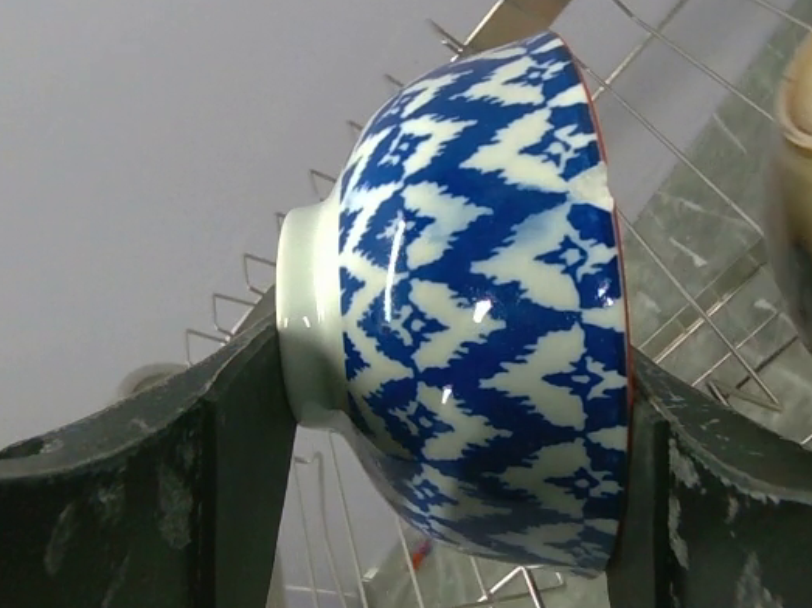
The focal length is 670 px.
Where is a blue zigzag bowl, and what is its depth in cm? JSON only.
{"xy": [454, 343], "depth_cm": 10.0}
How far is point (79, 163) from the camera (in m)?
0.452
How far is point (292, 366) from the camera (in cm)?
10.6
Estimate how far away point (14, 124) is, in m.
0.427
